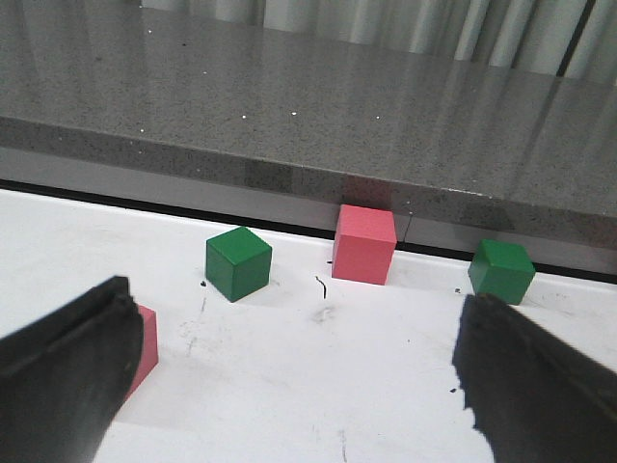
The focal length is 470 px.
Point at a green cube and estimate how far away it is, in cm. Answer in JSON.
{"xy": [238, 262], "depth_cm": 44.5}
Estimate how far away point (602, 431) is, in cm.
6.6
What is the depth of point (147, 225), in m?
0.55
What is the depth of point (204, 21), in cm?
100.6
